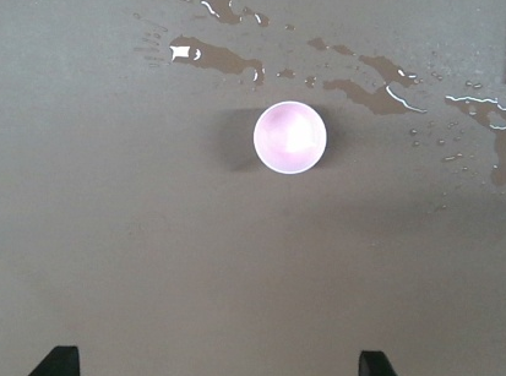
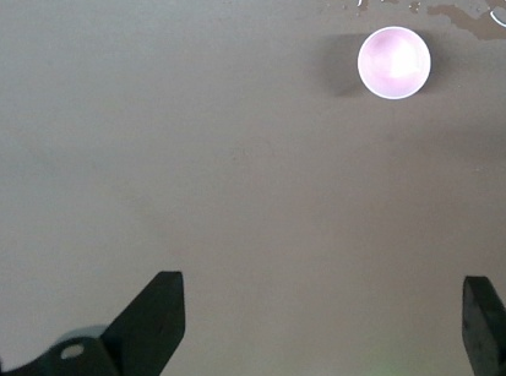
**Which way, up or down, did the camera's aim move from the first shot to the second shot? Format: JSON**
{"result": "down"}

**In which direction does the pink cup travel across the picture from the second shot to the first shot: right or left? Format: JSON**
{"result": "left"}

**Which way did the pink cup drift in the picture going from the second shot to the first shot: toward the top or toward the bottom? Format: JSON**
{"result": "toward the bottom"}

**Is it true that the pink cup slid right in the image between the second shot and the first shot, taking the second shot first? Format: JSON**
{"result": "no"}

